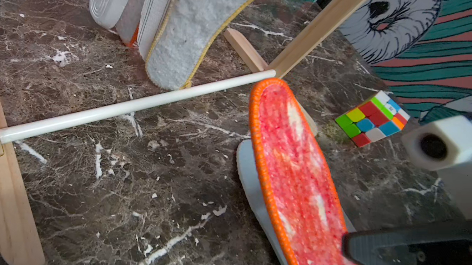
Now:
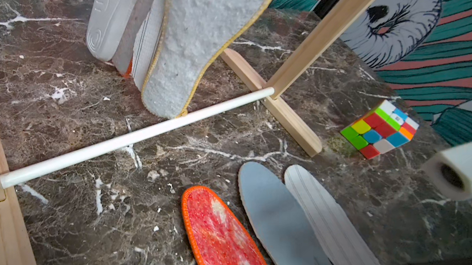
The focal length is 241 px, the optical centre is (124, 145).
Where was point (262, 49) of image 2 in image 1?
[266, 34]
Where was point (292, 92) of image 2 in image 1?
[292, 78]
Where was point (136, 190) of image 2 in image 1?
[136, 158]
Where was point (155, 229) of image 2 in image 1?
[154, 196]
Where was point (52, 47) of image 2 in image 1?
[54, 9]
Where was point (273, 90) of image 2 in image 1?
[275, 72]
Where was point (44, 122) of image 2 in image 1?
[45, 83]
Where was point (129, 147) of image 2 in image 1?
[130, 116]
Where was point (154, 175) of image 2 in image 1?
[154, 145]
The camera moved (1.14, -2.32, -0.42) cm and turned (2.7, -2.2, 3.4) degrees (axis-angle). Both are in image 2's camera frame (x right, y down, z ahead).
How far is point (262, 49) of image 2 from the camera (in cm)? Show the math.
In image 1: (266, 34)
Lens distortion: small, but non-square pixels can throw off triangulation
Estimated depth ≈ 50.3 cm
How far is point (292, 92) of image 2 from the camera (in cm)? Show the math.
In image 1: (292, 78)
Lens distortion: small, but non-square pixels can throw off triangulation
Estimated depth ≈ 44.3 cm
